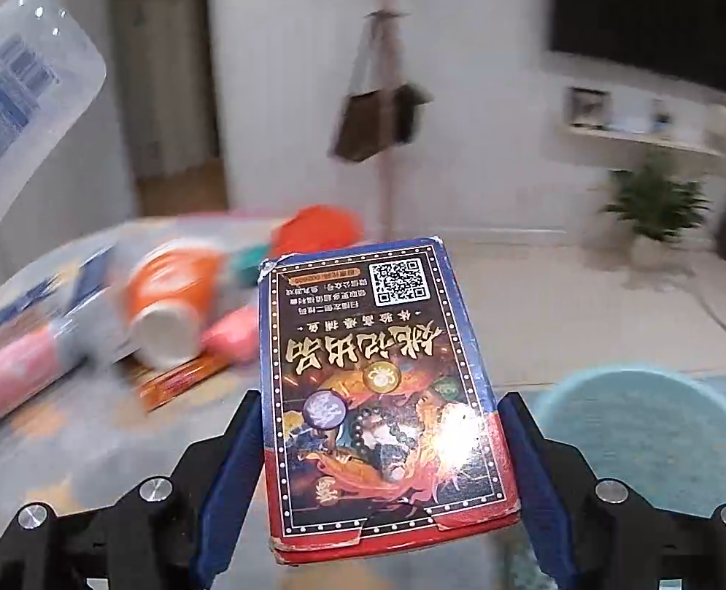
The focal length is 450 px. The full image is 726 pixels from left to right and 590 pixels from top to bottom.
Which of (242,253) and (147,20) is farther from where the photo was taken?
(147,20)

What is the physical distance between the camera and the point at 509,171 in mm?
1789

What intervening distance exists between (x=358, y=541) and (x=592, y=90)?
196.8cm

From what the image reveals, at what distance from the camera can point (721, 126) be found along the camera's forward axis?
57.80 inches

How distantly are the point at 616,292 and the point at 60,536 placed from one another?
1.90 m

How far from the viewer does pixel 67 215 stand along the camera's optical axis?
163.6cm

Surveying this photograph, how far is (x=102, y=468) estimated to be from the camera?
0.25 m

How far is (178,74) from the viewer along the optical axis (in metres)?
2.73

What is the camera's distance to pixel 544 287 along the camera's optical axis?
1671 millimetres

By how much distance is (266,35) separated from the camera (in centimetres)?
153.1

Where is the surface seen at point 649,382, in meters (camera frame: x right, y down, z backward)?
(0.299, 0.093, -0.397)

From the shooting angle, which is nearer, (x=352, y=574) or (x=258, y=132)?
(x=352, y=574)

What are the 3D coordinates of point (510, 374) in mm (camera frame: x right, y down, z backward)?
(446, 241, -1300)

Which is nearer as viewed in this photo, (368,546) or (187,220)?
(368,546)

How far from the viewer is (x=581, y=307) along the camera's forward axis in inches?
61.21

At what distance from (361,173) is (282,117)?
1.336ft

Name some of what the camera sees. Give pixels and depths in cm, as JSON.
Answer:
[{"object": "round patterned table", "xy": [45, 475], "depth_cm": 23.8}, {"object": "orange cup", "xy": [169, 300], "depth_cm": 30.3}, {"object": "pink bottle", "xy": [7, 374], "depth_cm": 27.0}, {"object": "pink pouch", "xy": [235, 334], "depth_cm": 31.6}, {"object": "light blue basket", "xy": [650, 447], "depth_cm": 41.3}, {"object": "flat card box", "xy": [383, 396], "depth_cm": 11.8}]

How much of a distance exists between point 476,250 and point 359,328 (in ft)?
6.11
